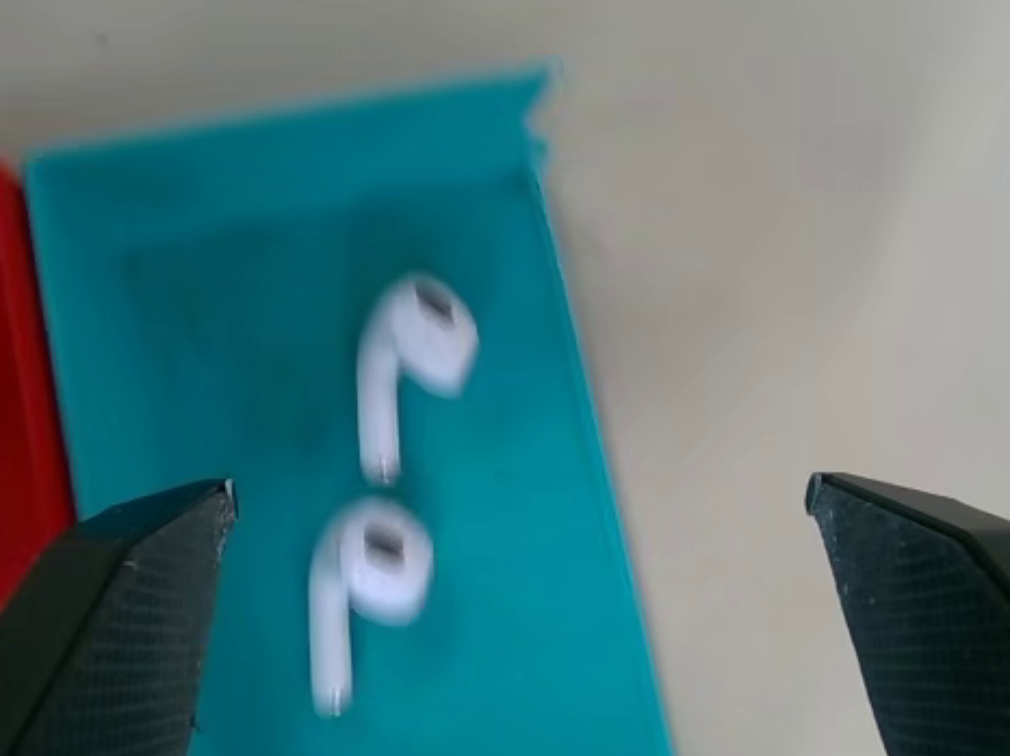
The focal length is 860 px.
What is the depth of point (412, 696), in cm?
16.9
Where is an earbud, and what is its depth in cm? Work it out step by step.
Position in the image: (419, 332)
Endpoints: (364, 474), (444, 286)
Size in pixels = sqrt((444 - 364)^2 + (474 - 286)^2) = 204 px
Real size: about 4.0 cm
Distance from the camera = focal length * real size / size in pixels = 860 * 4.0 / 204 = 16.9 cm
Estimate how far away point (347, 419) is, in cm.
17.7
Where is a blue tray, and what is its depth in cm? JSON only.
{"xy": [198, 349], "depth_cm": 17.6}
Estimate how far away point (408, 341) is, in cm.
16.3
